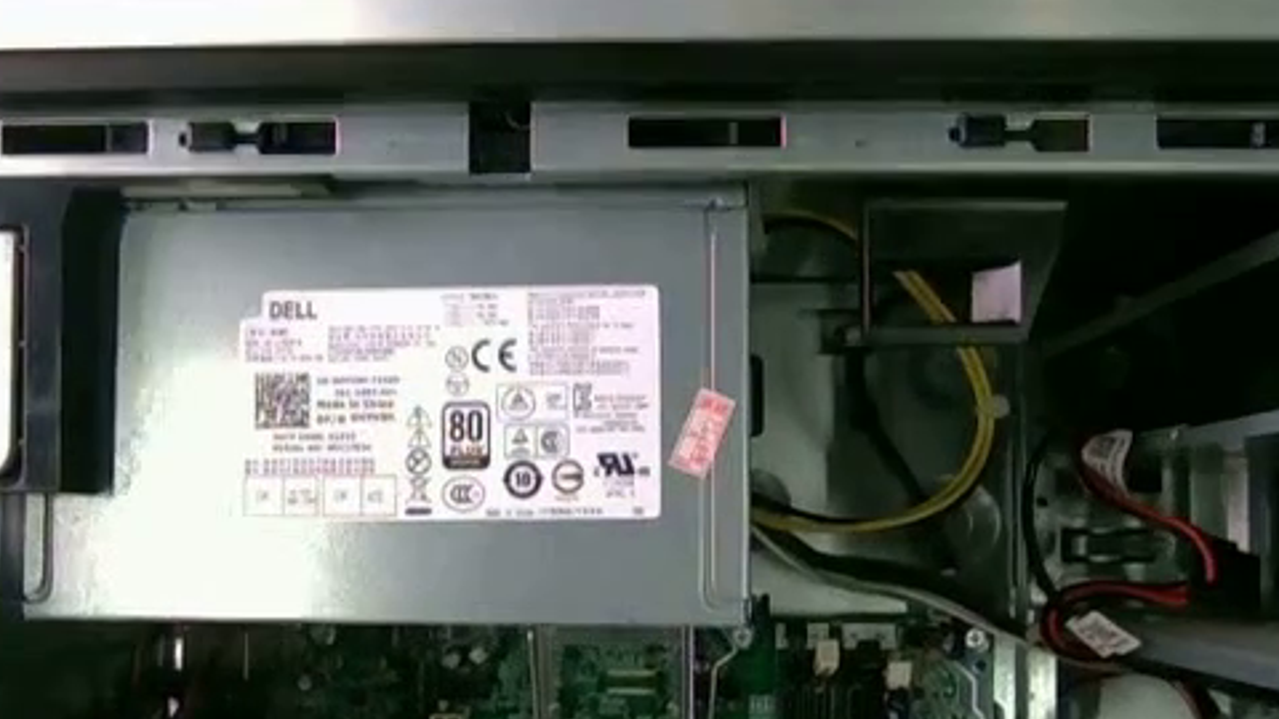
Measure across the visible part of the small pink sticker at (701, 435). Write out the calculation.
Real size ≈ 1.6 cm
Opposite edges: (687, 471), (720, 392)
Size in the image = √((720 − 687)² + (471 − 392)²) = 86 px
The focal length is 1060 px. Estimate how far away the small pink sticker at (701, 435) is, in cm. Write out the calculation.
Distance = focal length × real size ÷ size in the image = 1060 × 1.6 ÷ 86 = 19.7 cm
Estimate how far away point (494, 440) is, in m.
0.193
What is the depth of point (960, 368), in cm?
34.3
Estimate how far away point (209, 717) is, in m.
0.301
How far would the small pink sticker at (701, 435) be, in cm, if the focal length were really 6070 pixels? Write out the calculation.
Distance = focal length × real size ÷ size in the image = 6070 × 1.6 ÷ 86 = 112.9 cm
